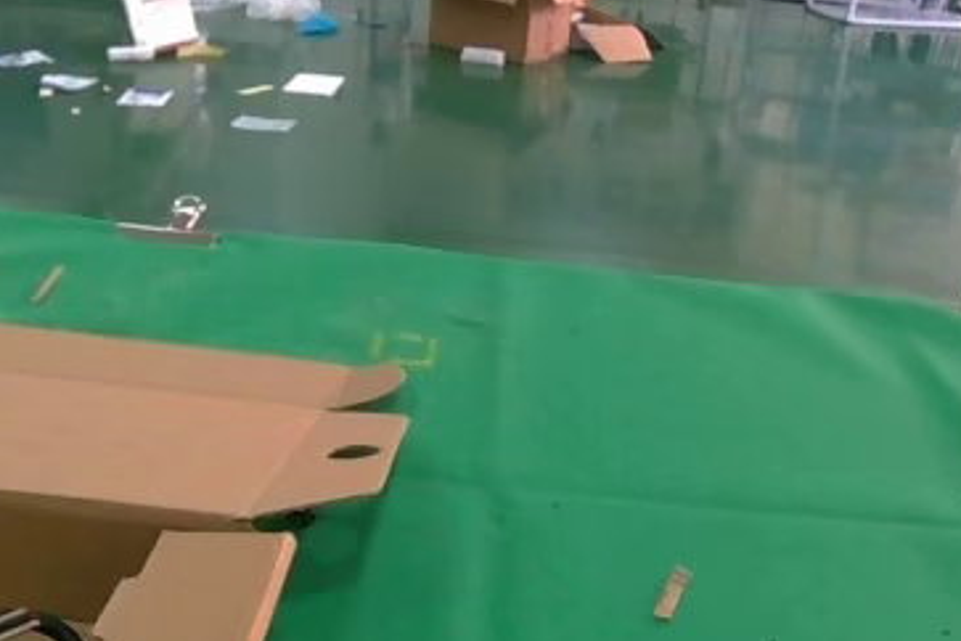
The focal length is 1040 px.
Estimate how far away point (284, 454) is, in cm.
47.9
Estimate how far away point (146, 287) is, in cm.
68.3
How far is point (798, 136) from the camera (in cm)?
373.1
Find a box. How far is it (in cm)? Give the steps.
Pixel: (499, 3)
Edge pixels: (433, 1), (570, 15)
Span in the image = √((570 - 433)² + (15 - 1)²) = 138 px
True span ≈ 56.4 cm
Distance = focal length · true span / span in the image = 1040 · 56.4 / 138 = 425.0 cm
